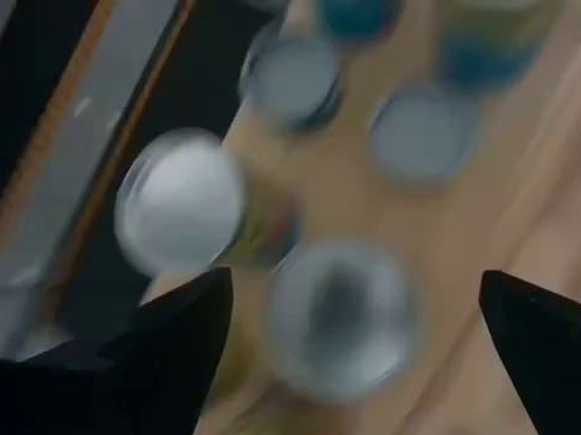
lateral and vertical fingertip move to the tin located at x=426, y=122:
Right by 4.5 centimetres, up by 3.2 centimetres.
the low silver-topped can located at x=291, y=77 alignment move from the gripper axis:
Left by 3.6 centimetres, up by 5.7 centimetres.
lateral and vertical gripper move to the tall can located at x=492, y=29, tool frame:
Right by 7.2 centimetres, up by 8.0 centimetres.
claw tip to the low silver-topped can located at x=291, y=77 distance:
18.7 centimetres.
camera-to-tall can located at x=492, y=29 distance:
19.7 centimetres.
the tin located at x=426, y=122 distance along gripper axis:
13.7 centimetres.
